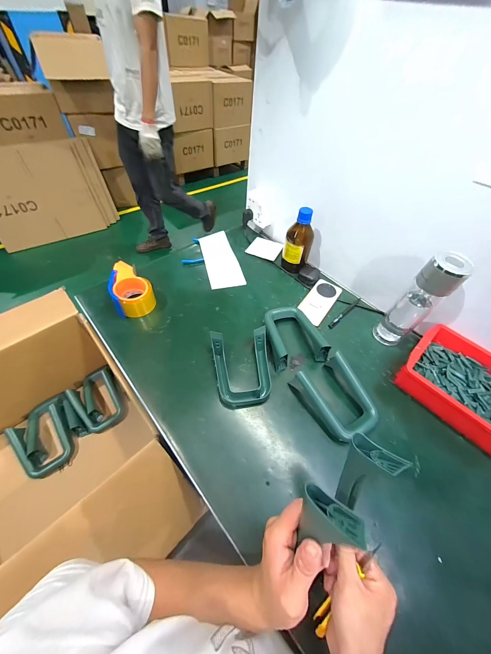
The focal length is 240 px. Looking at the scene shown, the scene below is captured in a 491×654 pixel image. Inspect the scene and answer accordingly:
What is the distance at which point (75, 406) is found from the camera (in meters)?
0.67

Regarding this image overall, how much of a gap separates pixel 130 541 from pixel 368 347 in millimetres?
635

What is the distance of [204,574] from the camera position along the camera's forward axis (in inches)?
10.89

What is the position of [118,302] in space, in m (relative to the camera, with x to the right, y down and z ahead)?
(-0.309, -0.060, 0.574)

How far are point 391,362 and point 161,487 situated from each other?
56.6 cm

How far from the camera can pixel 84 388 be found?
2.433 feet

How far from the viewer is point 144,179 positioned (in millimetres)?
1459

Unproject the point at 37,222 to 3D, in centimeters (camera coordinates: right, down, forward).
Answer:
(-154.2, -77.4, 174.8)

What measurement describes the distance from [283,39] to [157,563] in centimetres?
94.0

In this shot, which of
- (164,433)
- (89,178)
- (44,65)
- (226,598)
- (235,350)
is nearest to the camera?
(226,598)

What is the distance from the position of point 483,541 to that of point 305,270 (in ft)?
2.15

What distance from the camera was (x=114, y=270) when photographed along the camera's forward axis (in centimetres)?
60.1

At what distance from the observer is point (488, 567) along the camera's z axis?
37.0 centimetres

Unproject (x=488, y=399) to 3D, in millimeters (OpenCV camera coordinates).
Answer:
(522, 155, 506)

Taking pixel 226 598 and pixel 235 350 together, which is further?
pixel 235 350

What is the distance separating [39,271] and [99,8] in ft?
4.73

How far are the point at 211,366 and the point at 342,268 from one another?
47.8cm

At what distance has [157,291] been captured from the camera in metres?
0.67

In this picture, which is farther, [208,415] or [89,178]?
[89,178]

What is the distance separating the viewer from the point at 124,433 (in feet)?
2.29

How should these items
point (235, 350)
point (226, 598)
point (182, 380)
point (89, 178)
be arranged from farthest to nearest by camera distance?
point (89, 178), point (235, 350), point (182, 380), point (226, 598)

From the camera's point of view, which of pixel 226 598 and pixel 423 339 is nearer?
pixel 226 598

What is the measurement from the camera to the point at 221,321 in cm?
61.2
